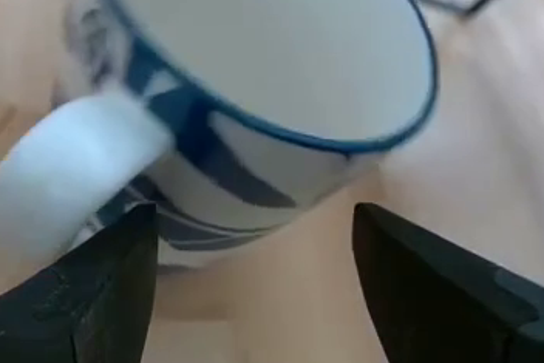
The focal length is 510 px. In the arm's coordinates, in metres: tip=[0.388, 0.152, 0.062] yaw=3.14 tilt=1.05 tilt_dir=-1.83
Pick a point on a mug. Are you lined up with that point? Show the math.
Mug: at (234, 145)
Spot straight below the gripper: (262, 223)
Offset right in the picture ≈ -0.014 m
Offset up in the picture ≈ 0.006 m
Picture right, in the arm's axes = (cos(yaw), sin(yaw)) = (cos(3.14), sin(3.14)) = (-1.000, 0.002)
Picture up, in the arm's axes = (-sin(yaw), cos(yaw)) = (-0.002, -1.000)
Move = offset right × picture right + offset up × picture up = -0.014 × (-1.000, 0.002) + 0.006 × (-0.002, -1.000) = (0.014, -0.006) m
Goal = tip + move = (0.388, 0.152) + (0.014, -0.006) = (0.402, 0.146) m
Distance to move = √(0.014² + (-0.006)²) = 0.015 m
Lined up (within 0.02 m)? 0.015 < 0.02, so yes
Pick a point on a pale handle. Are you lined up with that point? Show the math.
Pale handle: at (79, 156)
Spot straight below the gripper: (262, 223)
Offset right in the picture ≈ -0.041 m
Offset up in the picture ≈ 0.001 m
Picture right, in the arm's axes = (cos(yaw), sin(yaw)) = (cos(3.14), sin(3.14)) = (-1.000, 0.002)
Picture up, in the arm's axes = (-sin(yaw), cos(yaw)) = (-0.002, -1.000)
Move = offset right × picture right + offset up × picture up = -0.041 × (-1.000, 0.002) + 0.001 × (-0.002, -1.000) = (0.041, -0.001) m
Goal = tip + move = (0.388, 0.152) + (0.041, -0.001) = (0.429, 0.151) m
Distance to move = √(0.041² + (-0.001)²) = 0.041 m
Lined up (within 0.02 m)? 0.041 ≥ 0.02, so no
